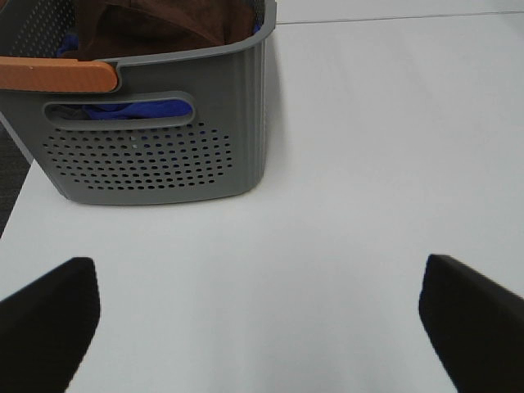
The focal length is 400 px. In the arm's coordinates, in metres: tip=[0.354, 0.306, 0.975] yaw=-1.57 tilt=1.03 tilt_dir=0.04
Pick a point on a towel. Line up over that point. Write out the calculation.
Towel: at (156, 20)
Spot straight below the gripper: below the picture
Error right in the picture ≈ -0.120 m
Error up in the picture ≈ 0.371 m
Picture right, in the arm's axes = (cos(yaw), sin(yaw)) = (cos(-1.57), sin(-1.57)) = (0.001, -1.000)
Picture up, in the arm's axes = (-sin(yaw), cos(yaw)) = (1.000, 0.001)
Move = error right × picture right + error up × picture up = -0.120 × (0.001, -1.000) + 0.371 × (1.000, 0.001) = (0.371, 0.120) m
Goal = tip + move = (0.354, 0.306) + (0.371, 0.120) = (0.725, 0.426) m
Distance to move = √(0.371² + 0.120²) = 0.390 m
Lined up before the move (within 0.02 m)? 0.390 ≥ 0.02, so no
